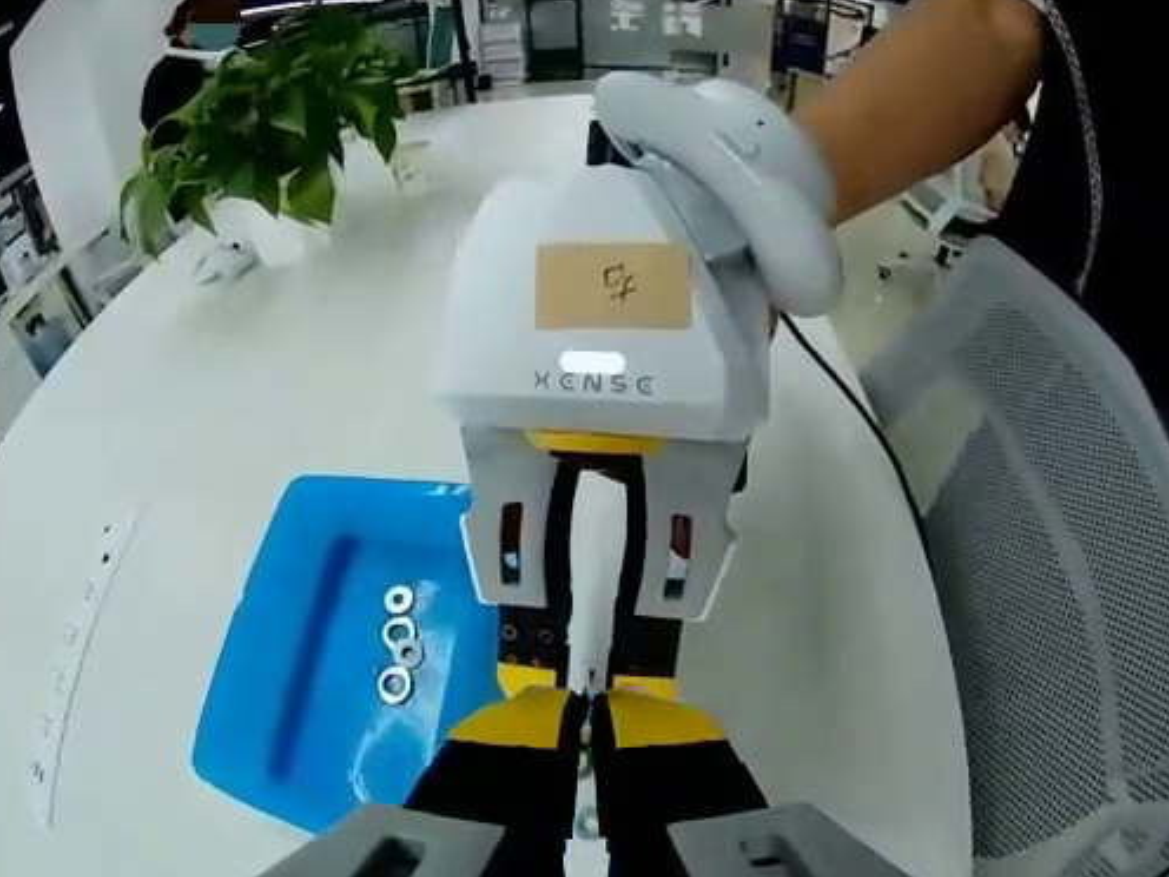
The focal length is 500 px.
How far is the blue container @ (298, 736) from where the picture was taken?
~7.6 inches

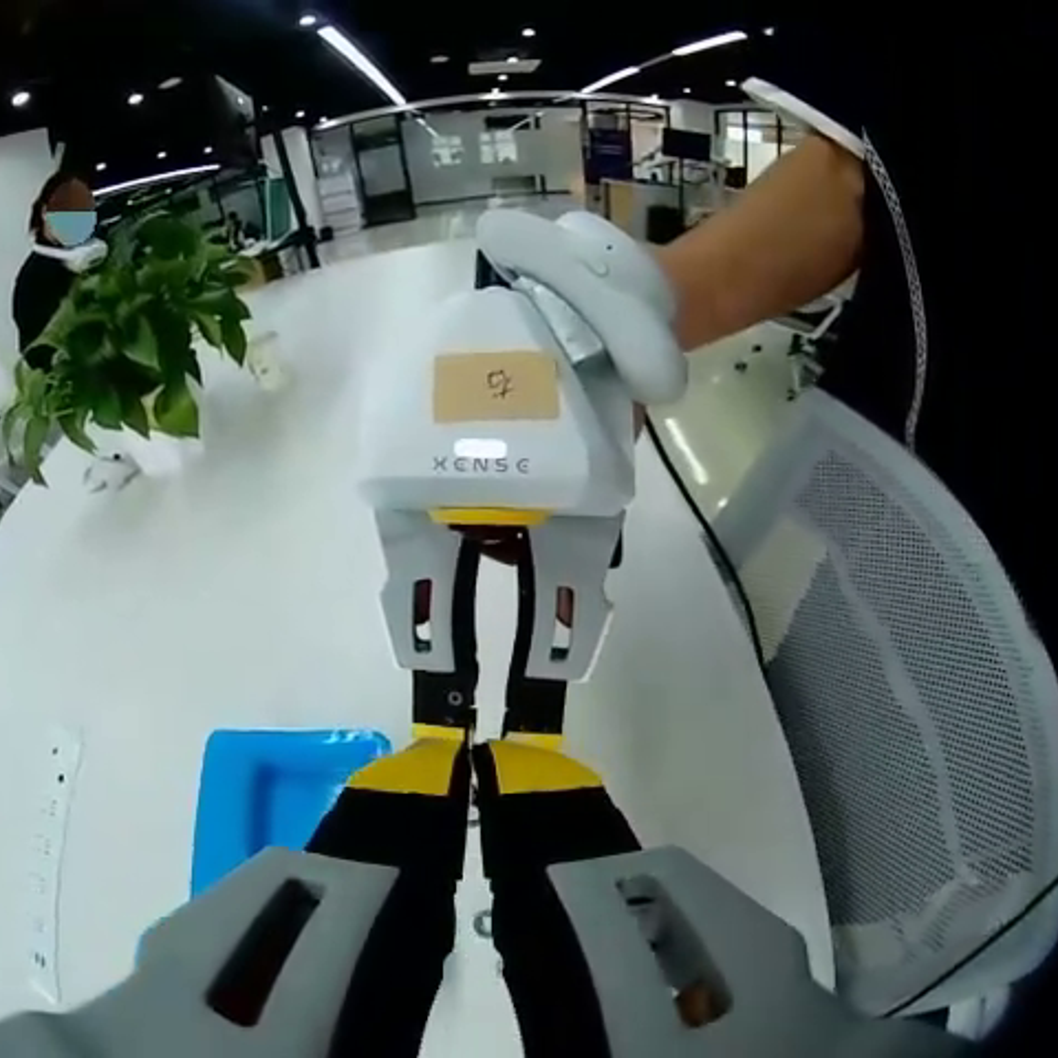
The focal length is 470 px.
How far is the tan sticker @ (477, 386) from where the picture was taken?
~3.5 inches

